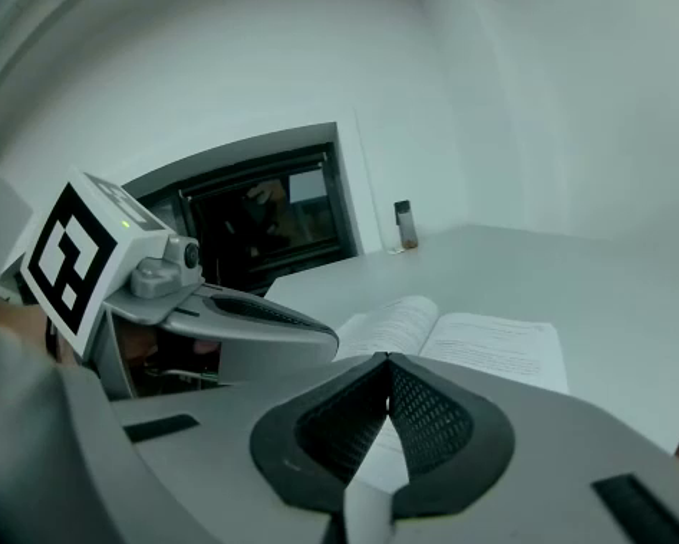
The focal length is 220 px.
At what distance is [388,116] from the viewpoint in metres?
0.833

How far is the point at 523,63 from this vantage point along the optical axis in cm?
37.5

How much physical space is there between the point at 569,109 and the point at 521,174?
0.985 feet

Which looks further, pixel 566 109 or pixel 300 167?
pixel 300 167

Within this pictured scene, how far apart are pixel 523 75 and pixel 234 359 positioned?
1047 millimetres

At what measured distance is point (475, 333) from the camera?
0.264 metres

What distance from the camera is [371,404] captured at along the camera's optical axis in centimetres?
9.6

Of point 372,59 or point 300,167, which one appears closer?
point 372,59

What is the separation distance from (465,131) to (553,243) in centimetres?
71.0

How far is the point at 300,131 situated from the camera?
2.860ft

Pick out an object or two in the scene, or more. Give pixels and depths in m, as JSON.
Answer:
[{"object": "book", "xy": [485, 342], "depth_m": 0.241}]

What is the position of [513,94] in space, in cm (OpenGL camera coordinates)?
(61.7, 66.4, -47.5)

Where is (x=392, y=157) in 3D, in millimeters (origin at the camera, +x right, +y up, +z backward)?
(228, 526, -882)

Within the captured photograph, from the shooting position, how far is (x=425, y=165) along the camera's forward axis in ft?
2.948

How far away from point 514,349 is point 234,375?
0.289 m

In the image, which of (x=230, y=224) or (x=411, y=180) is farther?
(x=230, y=224)

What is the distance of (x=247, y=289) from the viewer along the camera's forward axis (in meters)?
1.664

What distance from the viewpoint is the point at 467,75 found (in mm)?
636
